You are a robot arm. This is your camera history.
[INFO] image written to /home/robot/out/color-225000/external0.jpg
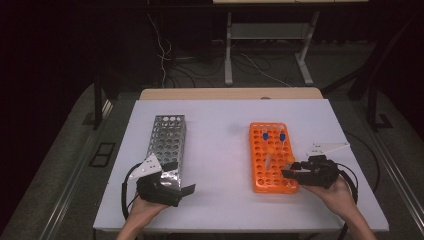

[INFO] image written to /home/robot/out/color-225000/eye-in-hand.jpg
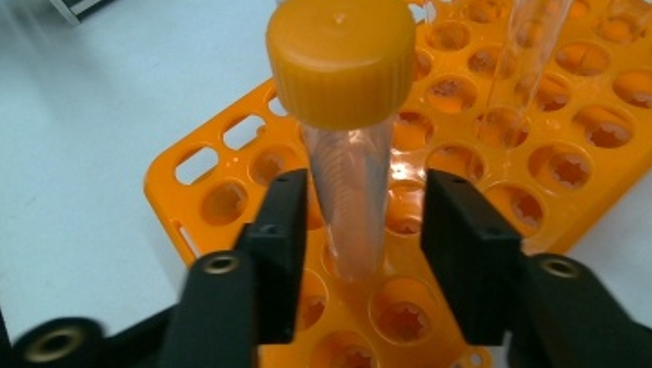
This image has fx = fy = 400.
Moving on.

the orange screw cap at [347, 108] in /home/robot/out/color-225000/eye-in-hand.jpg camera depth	5.4 cm
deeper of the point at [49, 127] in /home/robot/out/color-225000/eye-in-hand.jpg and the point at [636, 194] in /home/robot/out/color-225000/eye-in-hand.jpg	the point at [49, 127] in /home/robot/out/color-225000/eye-in-hand.jpg
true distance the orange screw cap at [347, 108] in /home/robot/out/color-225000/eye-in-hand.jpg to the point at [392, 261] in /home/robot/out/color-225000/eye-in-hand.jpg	7.5 cm
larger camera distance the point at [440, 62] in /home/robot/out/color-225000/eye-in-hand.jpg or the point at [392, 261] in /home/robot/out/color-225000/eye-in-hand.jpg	the point at [440, 62] in /home/robot/out/color-225000/eye-in-hand.jpg
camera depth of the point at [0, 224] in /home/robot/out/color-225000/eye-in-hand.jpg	21.8 cm
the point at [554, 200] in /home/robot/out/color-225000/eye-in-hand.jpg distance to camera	11.9 cm
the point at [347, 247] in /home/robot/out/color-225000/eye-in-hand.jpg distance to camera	8.8 cm
